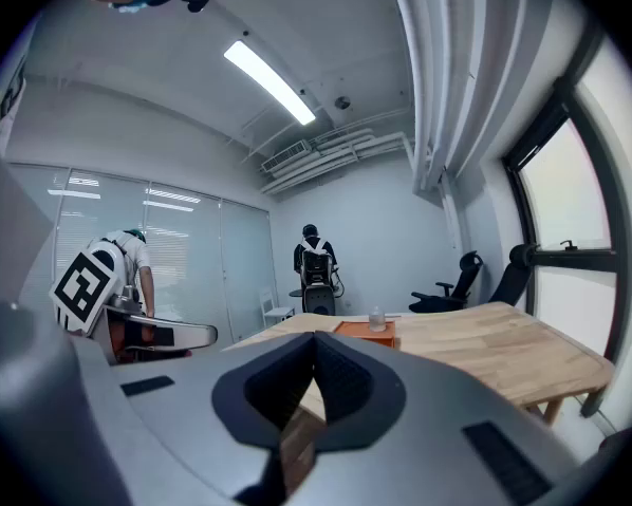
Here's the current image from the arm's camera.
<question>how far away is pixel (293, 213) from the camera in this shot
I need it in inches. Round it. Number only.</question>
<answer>124</answer>
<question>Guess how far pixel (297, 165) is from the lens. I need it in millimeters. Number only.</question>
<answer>2510</answer>
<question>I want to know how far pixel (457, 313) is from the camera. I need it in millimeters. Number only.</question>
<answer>677</answer>
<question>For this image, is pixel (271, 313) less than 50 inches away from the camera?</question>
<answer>no</answer>
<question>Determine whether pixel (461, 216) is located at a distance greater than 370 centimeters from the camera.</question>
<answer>no</answer>
